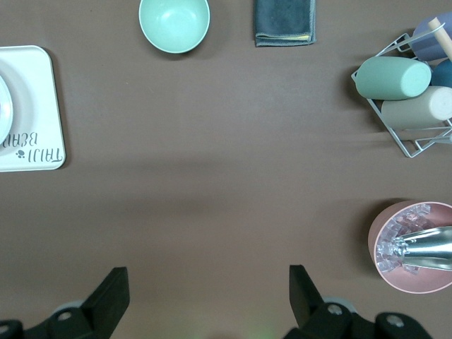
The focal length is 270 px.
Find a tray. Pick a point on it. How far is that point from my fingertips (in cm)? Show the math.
Where the fingertips would meet: at (209, 270), depth ≈ 16.4 cm
Tray: at (33, 145), depth ≈ 61.6 cm
Ahead = object depth - fingertip depth = 61.6 - 16.4 = 45.2 cm
Right of the fingertips ≈ -43.1 cm
Down from the fingertips ≈ -11.8 cm
Distance = sqrt(ahead^2 + right^2 + down^2) = sqrt(45.2^2 + (-43.1)^2 + (-11.8)^2) = 63.6 cm
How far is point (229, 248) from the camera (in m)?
0.649
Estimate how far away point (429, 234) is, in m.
0.555
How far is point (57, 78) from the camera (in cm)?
59.1
